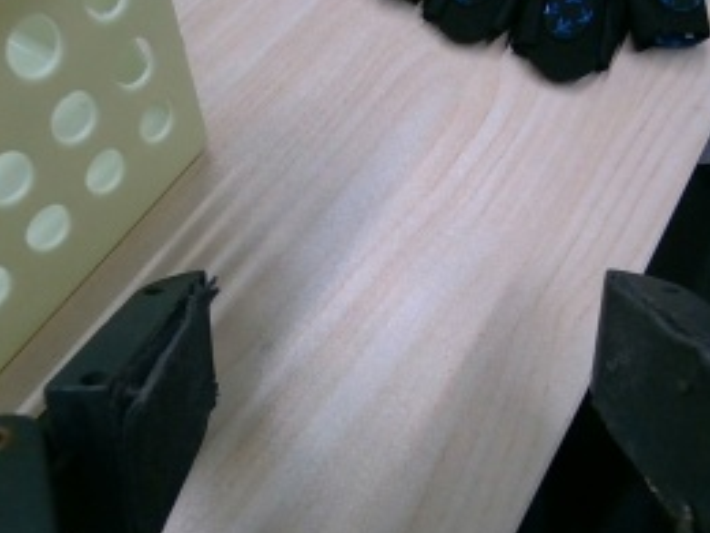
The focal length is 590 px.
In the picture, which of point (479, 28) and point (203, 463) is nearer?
point (203, 463)

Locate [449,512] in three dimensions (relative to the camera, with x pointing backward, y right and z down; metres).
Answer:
(-0.107, 0.017, 0.045)

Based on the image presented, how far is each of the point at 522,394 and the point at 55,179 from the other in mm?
97

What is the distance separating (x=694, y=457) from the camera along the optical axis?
0.228 ft

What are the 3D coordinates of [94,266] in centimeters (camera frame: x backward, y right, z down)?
(-12.9, -5.7, 0.0)

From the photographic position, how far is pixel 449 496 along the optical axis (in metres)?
0.109

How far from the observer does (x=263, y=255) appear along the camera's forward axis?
133 millimetres

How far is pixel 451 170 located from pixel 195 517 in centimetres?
9.4

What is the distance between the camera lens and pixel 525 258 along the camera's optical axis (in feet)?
0.434

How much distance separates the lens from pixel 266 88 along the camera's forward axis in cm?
15.7

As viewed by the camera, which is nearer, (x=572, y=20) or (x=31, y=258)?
(x=31, y=258)

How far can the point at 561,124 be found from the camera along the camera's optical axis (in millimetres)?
151

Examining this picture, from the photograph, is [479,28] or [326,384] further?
[479,28]

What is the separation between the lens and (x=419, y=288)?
12.9 centimetres

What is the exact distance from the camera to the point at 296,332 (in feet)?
0.408

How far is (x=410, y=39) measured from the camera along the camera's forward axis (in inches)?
6.50

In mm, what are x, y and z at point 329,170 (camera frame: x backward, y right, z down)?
(-144, -6, -23)

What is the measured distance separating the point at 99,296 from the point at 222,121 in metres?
0.054

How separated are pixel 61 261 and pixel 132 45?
0.044 meters

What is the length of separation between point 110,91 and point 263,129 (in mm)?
48

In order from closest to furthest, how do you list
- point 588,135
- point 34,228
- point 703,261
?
1. point 34,228
2. point 588,135
3. point 703,261

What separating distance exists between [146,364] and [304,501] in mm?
52

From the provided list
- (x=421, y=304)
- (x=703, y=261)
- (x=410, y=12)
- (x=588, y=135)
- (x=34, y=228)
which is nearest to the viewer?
(x=34, y=228)
